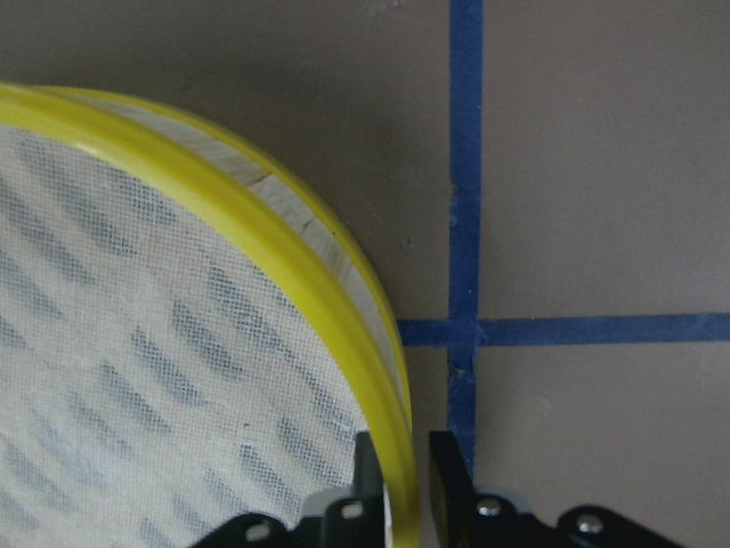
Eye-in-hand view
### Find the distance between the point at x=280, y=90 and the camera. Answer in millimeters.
162 mm

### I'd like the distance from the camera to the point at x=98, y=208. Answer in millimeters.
146 mm

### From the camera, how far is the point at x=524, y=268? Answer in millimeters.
175 mm

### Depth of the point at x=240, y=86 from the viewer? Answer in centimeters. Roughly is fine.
16 cm

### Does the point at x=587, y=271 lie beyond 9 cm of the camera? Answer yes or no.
yes

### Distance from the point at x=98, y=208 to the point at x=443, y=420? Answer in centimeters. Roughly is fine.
13 cm

